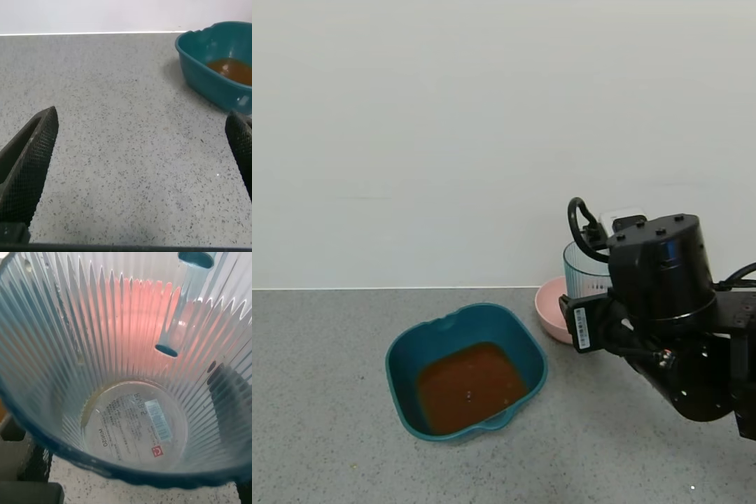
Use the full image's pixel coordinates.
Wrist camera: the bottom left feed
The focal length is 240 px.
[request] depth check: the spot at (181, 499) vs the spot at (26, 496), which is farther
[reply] The spot at (181, 499).
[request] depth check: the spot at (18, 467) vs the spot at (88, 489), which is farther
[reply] The spot at (88, 489).
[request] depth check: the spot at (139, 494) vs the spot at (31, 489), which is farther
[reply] The spot at (139, 494).
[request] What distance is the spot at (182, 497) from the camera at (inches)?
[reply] About 11.6in.
